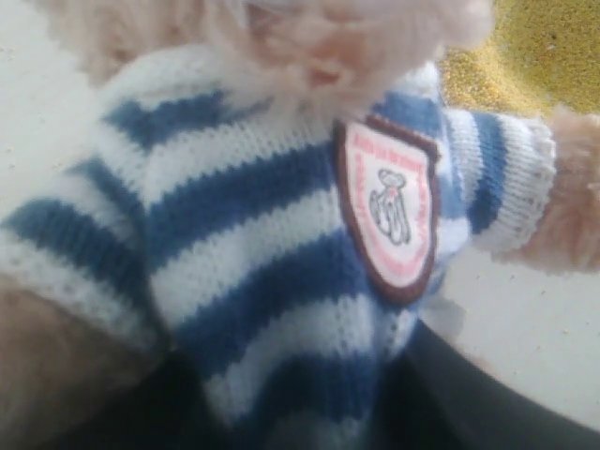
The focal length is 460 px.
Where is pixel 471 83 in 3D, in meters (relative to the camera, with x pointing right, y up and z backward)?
(0.132, 0.092, -0.354)

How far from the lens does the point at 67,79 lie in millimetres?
253

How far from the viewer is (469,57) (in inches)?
14.00

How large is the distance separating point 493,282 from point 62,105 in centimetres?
27.5

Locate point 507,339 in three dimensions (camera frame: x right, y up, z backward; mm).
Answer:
(133, -86, -295)

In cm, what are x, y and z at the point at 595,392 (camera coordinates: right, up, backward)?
(19.5, -12.3, -30.5)

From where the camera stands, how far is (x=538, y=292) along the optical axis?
301mm

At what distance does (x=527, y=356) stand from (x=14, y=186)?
1.045 feet

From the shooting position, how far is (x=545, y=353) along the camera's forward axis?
0.300 meters

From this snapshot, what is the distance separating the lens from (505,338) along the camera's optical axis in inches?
11.62

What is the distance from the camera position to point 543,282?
302 millimetres

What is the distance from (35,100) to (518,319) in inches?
12.35

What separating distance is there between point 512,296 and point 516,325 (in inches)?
0.73

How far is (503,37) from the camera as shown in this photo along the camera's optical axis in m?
0.364

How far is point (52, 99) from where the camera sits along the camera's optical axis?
0.251m

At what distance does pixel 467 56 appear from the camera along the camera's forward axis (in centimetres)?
35.5
